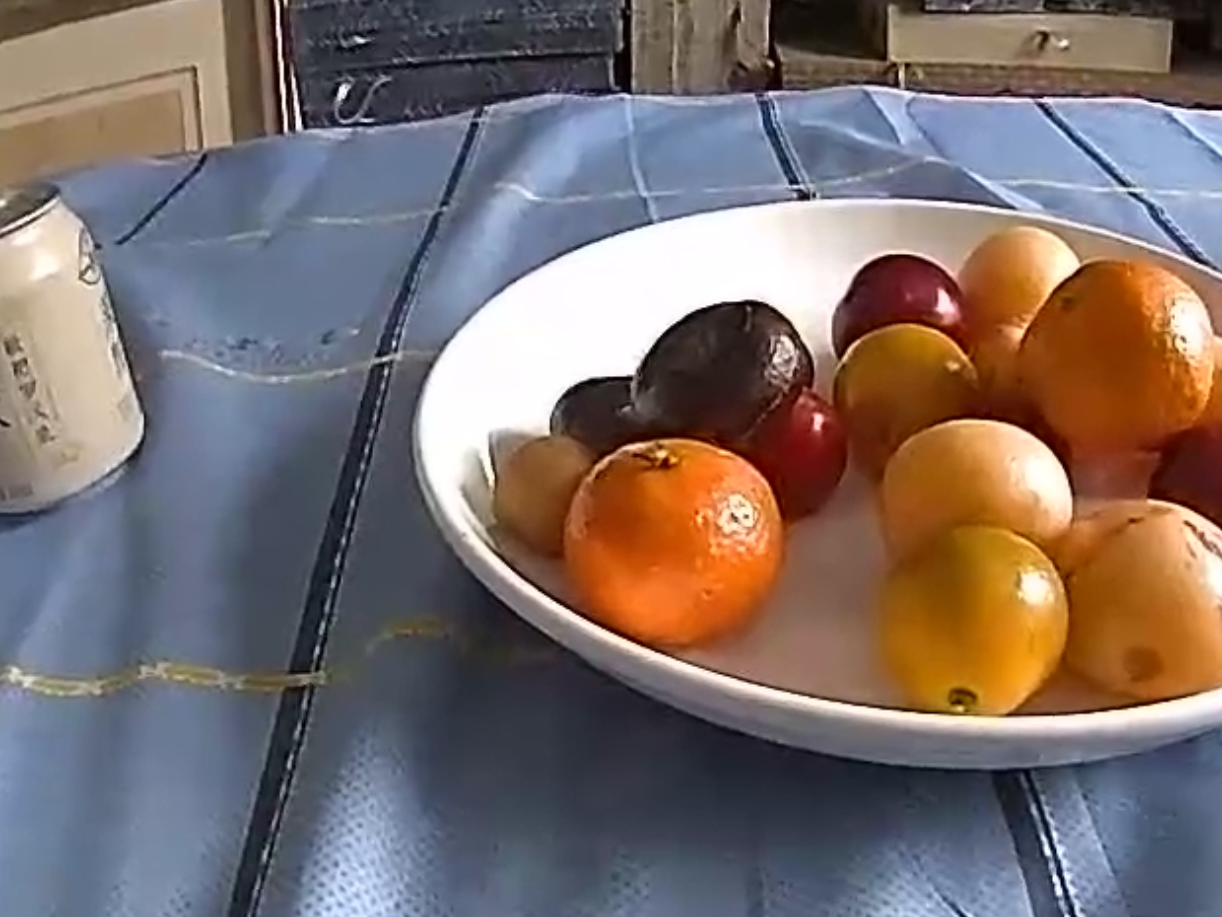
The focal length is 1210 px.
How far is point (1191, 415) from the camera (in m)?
0.259
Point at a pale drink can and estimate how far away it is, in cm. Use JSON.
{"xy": [2, 284], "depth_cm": 29.7}
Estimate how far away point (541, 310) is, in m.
0.345
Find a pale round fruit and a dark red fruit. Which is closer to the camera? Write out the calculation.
Pale round fruit: pixel (954, 472), depth ≈ 24.2 cm
Dark red fruit: pixel (899, 284), depth ≈ 32.0 cm
Compare the depths: 24.2 < 32.0
Closer: pale round fruit
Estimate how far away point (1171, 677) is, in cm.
22.3
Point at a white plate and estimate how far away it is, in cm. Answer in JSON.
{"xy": [539, 348], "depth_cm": 33.8}
